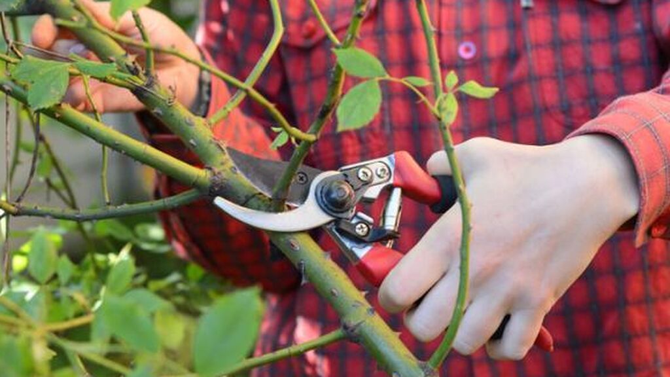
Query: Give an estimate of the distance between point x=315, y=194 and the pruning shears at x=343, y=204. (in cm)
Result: roughly 1.7 cm
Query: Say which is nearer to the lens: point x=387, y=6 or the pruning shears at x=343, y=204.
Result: the pruning shears at x=343, y=204
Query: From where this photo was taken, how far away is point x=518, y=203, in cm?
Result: roughly 102.3 cm
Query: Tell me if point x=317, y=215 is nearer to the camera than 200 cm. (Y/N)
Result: Y
